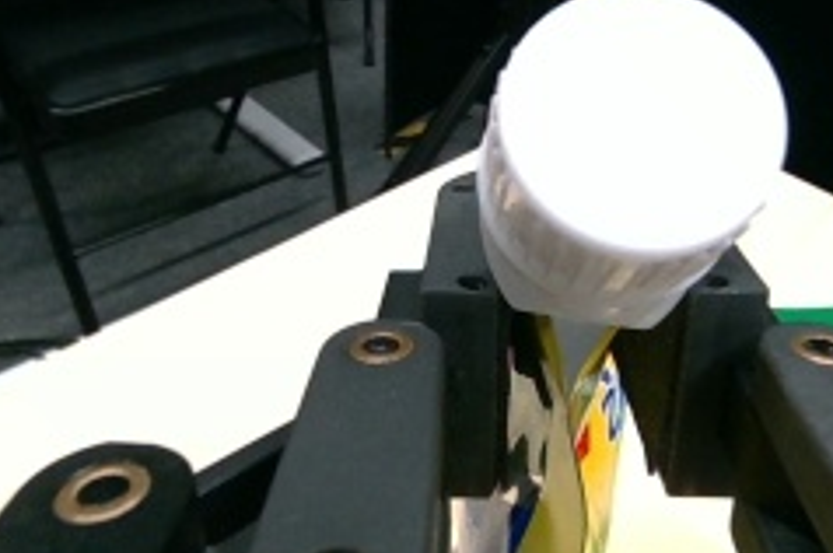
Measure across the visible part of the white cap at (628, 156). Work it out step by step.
Real size ~ 2.5 cm
Endpoints: (486, 128), (771, 185)
Size in pixels = sqrt((771 - 486)**2 + (185 - 128)**2) = 291 px
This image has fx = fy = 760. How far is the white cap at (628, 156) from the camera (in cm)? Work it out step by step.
Distance = focal length * real size / size in pixels = 760 * 2.5 / 291 = 6.5 cm
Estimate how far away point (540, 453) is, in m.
0.097
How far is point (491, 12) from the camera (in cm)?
142.9
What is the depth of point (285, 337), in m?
0.335
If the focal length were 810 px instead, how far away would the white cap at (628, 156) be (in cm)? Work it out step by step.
Distance = focal length * real size / size in pixels = 810 * 2.5 / 291 = 7.0 cm
